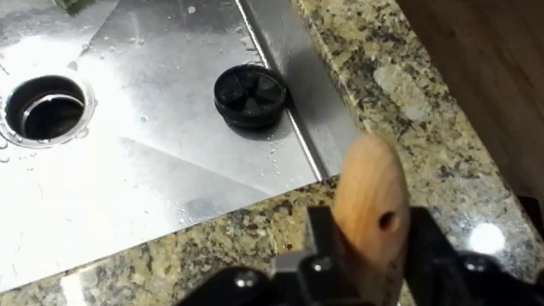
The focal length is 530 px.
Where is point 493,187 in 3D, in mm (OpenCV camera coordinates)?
(183, 29, 437)

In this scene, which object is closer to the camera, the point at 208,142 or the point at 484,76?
the point at 208,142

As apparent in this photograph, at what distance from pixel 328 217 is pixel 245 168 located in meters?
0.454

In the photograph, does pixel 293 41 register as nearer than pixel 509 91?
Yes

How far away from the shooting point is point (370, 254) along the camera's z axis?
6.07 inches

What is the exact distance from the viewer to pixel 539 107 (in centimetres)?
151.8

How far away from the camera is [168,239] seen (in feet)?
1.321

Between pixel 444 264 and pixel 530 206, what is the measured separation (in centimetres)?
128.0

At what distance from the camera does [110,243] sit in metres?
0.564

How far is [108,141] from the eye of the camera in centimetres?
62.2

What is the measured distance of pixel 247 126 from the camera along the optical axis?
0.619 m

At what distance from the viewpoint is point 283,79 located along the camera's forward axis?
2.134ft

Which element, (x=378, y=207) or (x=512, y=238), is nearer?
(x=378, y=207)

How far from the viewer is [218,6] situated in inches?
28.06

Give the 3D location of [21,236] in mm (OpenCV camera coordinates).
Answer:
(-264, 88, 558)

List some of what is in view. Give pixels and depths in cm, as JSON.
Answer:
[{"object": "black drain stopper", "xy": [251, 97], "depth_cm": 62.5}, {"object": "handle", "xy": [370, 186], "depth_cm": 15.1}]

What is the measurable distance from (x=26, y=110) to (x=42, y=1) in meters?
0.151

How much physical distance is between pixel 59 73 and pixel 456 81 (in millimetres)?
1199
